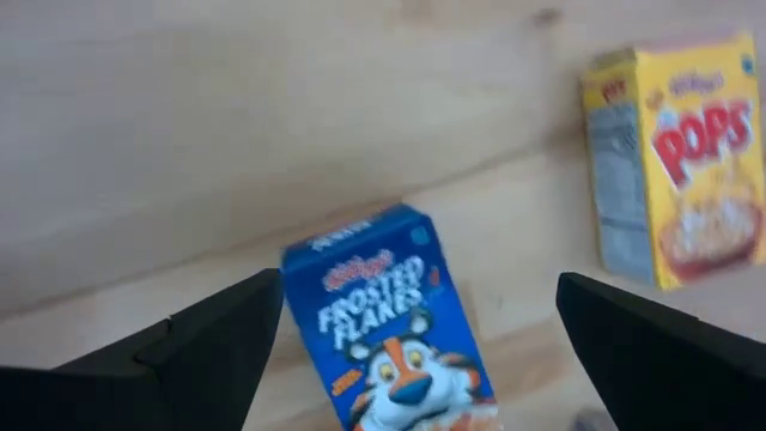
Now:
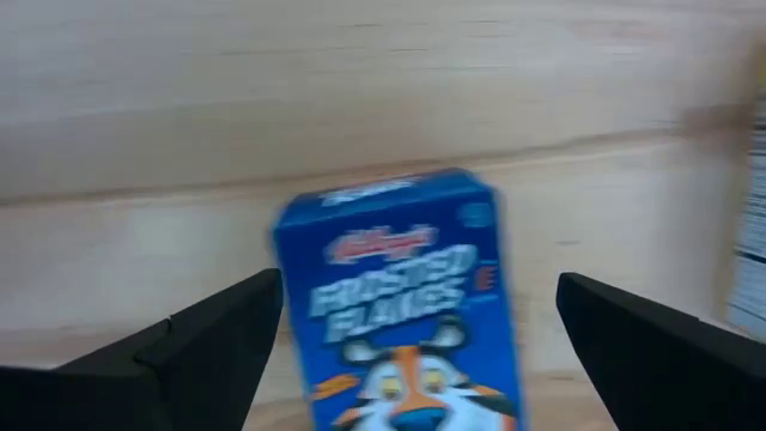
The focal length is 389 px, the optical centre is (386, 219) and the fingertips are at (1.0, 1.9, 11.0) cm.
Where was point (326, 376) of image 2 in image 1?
[338, 375]
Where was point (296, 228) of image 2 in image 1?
[298, 270]
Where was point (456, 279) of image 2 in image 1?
[415, 283]
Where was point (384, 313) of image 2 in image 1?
[371, 318]
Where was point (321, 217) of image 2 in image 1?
[313, 259]
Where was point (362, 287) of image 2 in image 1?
[352, 304]
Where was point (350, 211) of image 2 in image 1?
[333, 250]
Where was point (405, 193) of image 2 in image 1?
[368, 230]
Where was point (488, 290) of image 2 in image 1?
[438, 285]
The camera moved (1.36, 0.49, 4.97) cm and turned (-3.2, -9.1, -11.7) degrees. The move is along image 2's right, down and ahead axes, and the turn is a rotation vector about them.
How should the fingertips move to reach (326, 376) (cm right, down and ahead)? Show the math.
Match in image 1: (338, 375)
Lens distortion: small
Corrected for the turn = (338, 375) rotated by (3.2, 9.1, 11.7) degrees = (373, 342)
Parallax in x = 373 - 326 = 47 px
Pixels from centre = 373 - 386 = -13 px
Depth = (focal length * move right - pixels from centre * move ahead) / parallax = (389 * 1.36 - (-13) * 4.97) / 47 = (529.04 - (-64.61)) / 47 = 593.65 / 47 = 12.6 cm
Right of the camera = (x - centre x) * depth / focal length = (326 - 386) * 12.6 / 389 = -1.9 cm
Down from the camera = (y - centre y) * depth / focal length = (376 - 219) * 12.6 / 389 = 5.1 cm
Offset = (right, down, depth) - fingertips = (-1.9, 5.1, 12.6) - (1.0, 1.9, 11.0) = (-2.9, 3.2, 1.6) cm
Between the fingers? no
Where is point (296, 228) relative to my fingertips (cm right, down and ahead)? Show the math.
Match in image 1: (298, 270)
Lens distortion: small
Corrected for the turn = (298, 270) rotated by (3.2, 9.1, 11.7) degrees = (355, 235)
Parallax in x = 355 - 296 = 59 px
Pixels from centre = 355 - 386 = -31 px
Depth = (focal length * move right - pixels from centre * move ahead) / parallax = (389 * 1.36 - (-31) * 4.97) / 59 = (529.04 - (-154.07)) / 59 = 683.11 / 59 = 11.6 cm
Right of the camera = (x - centre x) * depth / focal length = (296 - 386) * 11.6 / 389 = -2.7 cm
Down from the camera = (y - centre y) * depth / focal length = (228 - 219) * 11.6 / 389 = 0.3 cm
Offset = (right, down, depth) - fingertips = (-2.7, 0.3, 11.6) - (1.0, 1.9, 11.0) = (-3.7, -1.6, 0.6) cm
Between the fingers? maybe
